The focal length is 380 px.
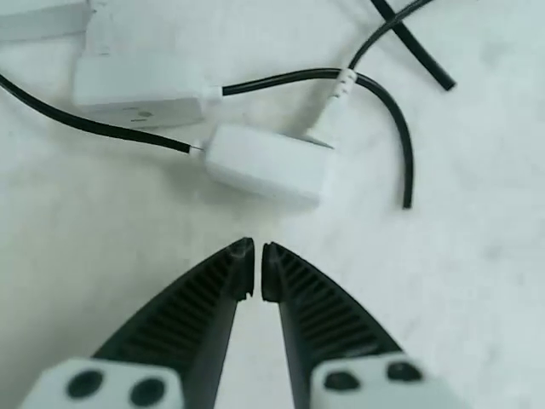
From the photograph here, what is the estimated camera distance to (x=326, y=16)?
0.180 m

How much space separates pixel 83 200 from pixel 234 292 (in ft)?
0.292

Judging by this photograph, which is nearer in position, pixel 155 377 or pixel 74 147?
pixel 155 377

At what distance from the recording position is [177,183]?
0.166 m

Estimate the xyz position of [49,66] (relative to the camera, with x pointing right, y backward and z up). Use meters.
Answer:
(-0.104, -0.173, 0.062)

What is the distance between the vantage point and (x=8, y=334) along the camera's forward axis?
0.155 metres

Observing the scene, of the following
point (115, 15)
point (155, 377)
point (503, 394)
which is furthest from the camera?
point (115, 15)

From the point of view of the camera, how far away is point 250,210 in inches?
6.49

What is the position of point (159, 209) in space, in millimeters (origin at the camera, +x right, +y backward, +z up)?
(-52, -164, -2)

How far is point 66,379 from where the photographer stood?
2.82 inches

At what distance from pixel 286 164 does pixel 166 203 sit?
2.32 inches

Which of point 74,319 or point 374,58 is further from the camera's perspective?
point 374,58

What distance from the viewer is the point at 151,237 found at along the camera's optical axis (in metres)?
0.162

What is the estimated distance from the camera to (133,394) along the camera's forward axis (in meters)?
0.070

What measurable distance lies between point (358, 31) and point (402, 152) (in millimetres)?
61

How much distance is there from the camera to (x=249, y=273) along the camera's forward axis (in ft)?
0.418

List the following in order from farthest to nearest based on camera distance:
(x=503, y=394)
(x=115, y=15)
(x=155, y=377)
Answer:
(x=115, y=15) → (x=503, y=394) → (x=155, y=377)

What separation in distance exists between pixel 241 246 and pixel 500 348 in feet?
0.385

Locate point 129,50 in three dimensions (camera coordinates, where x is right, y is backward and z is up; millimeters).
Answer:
(-69, -175, 70)

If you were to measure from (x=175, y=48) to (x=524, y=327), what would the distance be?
0.634ft

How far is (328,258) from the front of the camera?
0.162 metres

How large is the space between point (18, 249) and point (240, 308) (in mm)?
96

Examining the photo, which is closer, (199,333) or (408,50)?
(199,333)
